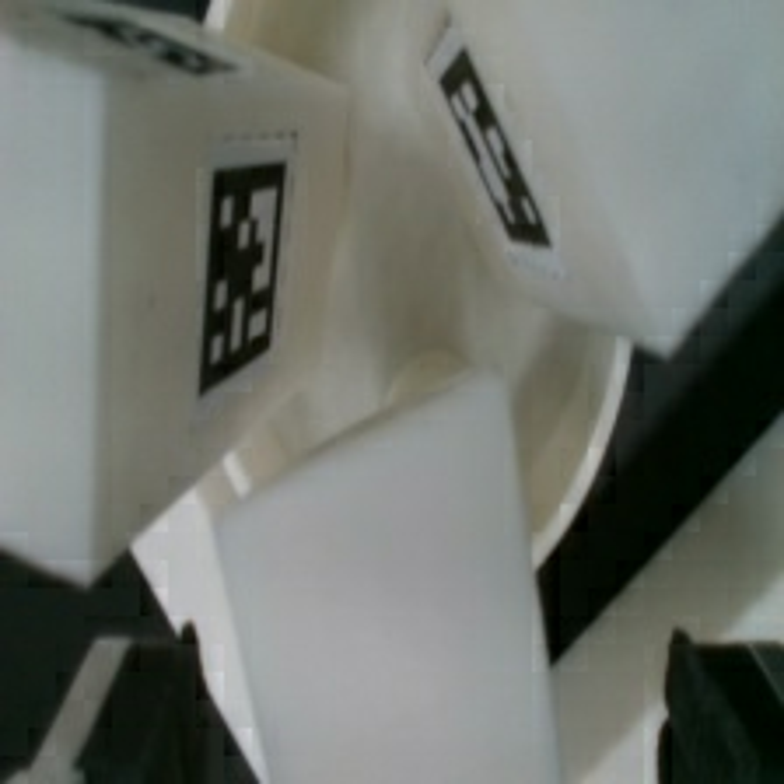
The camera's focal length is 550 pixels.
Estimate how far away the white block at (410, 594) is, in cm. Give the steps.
Physical size ≈ 3.4 cm
Edge pixels: (237, 622), (531, 576)
Size in the image = √((531 − 237)² + (622 − 576)²) = 298 px
Depth = focal length × physical size ÷ size in the image = 550 × 3.4 ÷ 298 = 6.3 cm
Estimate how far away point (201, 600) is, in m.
0.140
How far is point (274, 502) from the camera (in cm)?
6.2
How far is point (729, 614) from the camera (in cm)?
12.7
